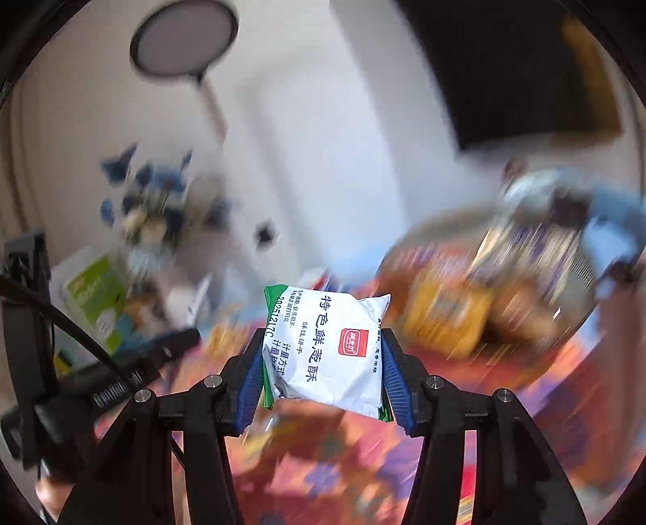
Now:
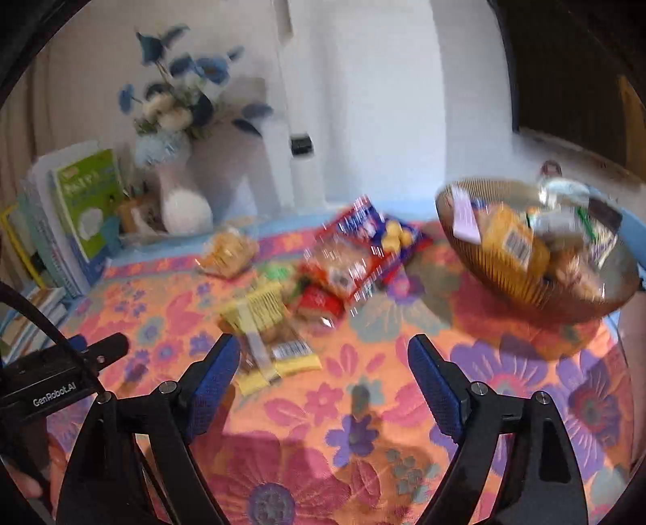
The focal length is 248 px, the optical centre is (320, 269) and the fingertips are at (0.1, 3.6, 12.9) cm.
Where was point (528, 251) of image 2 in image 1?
[462, 308]
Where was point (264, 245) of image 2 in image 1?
[253, 328]
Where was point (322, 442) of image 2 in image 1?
[302, 482]
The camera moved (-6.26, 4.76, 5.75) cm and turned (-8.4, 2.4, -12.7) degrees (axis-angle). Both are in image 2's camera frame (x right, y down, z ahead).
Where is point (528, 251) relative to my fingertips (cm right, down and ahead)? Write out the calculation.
In image 1: (462, 308)
Lens distortion: too large to triangulate
Estimated depth ≈ 15.2 cm
Right of the camera ≈ 17.3 cm
Down from the camera ≈ -1.5 cm
From the fingertips = (right, down, depth) − fingertips = (17.3, -1.5, 15.2) − (0.1, 3.6, 12.9) = (17.2, -5.1, 2.3) cm
Would the fingertips close on that exact spot? no
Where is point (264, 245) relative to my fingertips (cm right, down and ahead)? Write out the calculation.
In image 1: (253, 328)
Lens distortion: too large to triangulate
Estimated depth ≈ 32.5 cm
Right of the camera ≈ -7.6 cm
Down from the camera ≈ -3.2 cm
From the fingertips = (right, down, depth) − fingertips = (-7.6, -3.2, 32.5) − (0.1, 3.6, 12.9) = (-7.7, -6.8, 19.6) cm
Would the fingertips close on that exact spot? no
